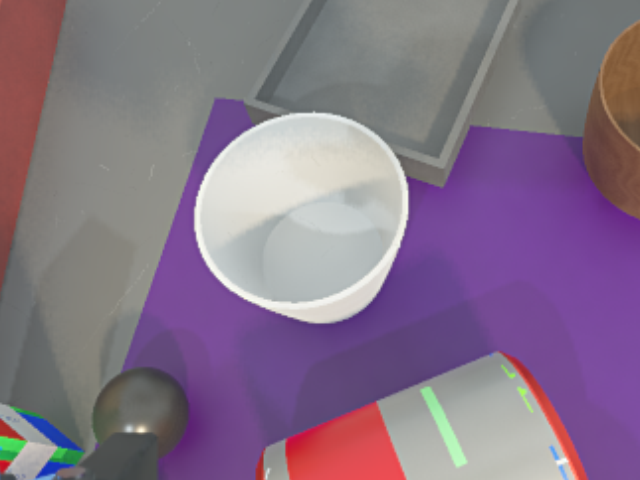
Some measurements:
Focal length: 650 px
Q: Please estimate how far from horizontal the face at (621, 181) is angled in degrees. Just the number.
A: 86
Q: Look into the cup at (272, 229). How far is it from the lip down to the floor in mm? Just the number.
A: 63
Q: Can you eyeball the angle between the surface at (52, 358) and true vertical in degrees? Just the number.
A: 90
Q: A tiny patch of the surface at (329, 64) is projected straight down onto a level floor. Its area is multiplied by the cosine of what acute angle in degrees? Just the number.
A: 0
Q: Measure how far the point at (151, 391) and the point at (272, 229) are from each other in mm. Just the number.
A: 102
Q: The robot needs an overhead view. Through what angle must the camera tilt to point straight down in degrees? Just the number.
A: 24
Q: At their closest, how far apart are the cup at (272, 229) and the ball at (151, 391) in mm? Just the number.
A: 53
